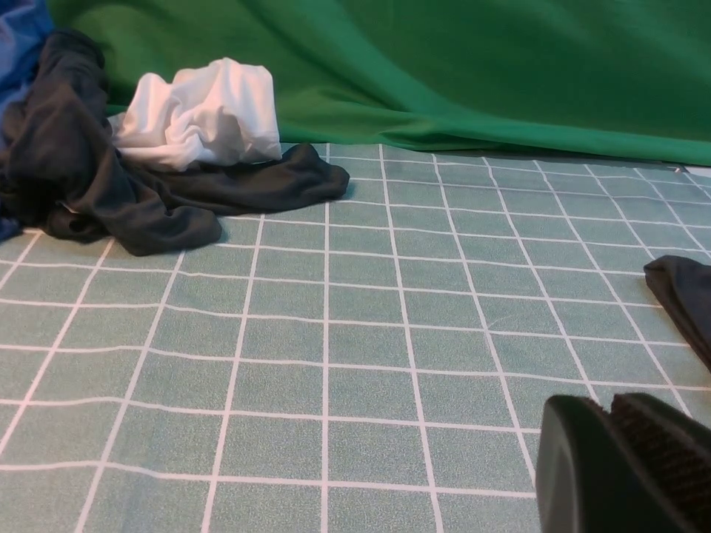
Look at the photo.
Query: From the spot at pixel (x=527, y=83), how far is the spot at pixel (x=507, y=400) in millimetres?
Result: 382 mm
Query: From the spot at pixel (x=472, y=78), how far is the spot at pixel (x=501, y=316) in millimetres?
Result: 298 mm
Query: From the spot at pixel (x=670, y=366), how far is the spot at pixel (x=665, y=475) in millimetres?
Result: 330 mm
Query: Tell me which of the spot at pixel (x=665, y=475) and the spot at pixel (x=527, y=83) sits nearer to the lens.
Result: the spot at pixel (x=665, y=475)
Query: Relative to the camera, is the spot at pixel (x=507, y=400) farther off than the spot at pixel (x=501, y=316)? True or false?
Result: false
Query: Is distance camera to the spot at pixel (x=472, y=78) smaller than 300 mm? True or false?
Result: false
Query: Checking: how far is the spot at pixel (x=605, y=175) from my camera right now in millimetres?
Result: 629 mm
